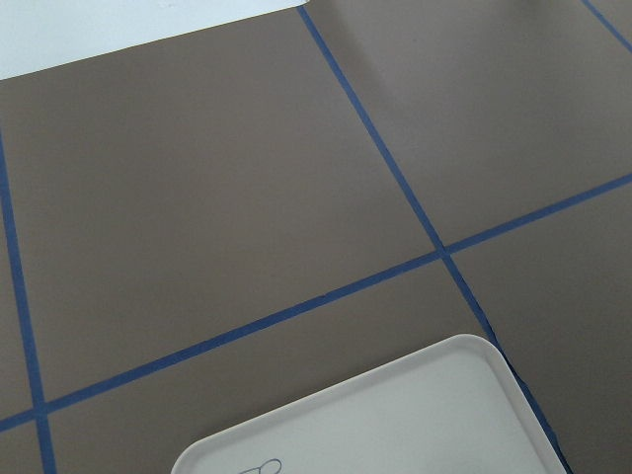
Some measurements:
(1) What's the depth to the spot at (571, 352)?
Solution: 438 mm.
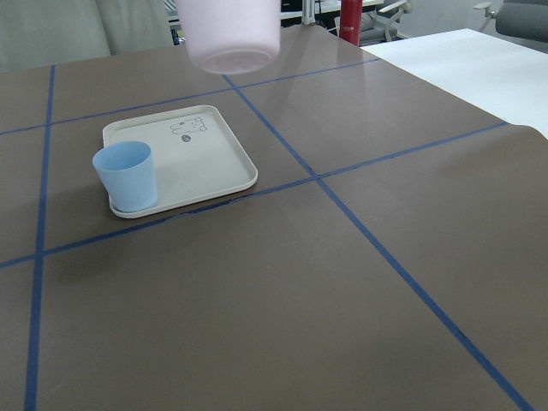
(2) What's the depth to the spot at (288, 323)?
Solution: 411 mm.
